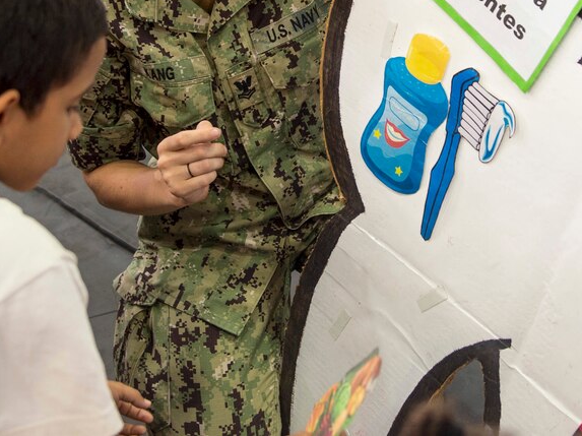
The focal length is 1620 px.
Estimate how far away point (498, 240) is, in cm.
197.2
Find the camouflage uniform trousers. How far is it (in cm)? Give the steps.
Position in the image: (206, 366)
Endpoints: (115, 362), (281, 369)
Size in pixels = √((281 - 115)² + (369 - 362)²) = 166 px
Actual size ≈ 23.3 cm
Distance from the camera = focal length × actual size / size in pixels = 1620 × 23.3 / 166 = 227.4 cm
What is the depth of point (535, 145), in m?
1.925
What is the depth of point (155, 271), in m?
2.335
